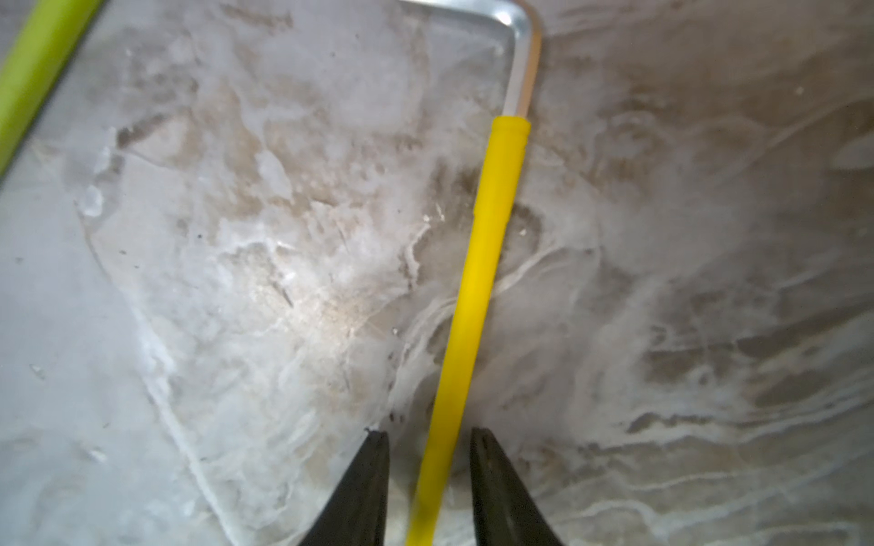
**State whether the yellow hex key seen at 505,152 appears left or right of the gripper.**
Right.

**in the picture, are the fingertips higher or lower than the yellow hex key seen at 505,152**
Lower.

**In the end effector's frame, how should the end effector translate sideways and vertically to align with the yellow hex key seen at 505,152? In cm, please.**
Right by 1.7 centimetres, up by 7.9 centimetres.

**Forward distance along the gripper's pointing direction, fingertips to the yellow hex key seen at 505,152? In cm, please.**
1.7 centimetres.

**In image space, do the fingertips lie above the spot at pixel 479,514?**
Yes.

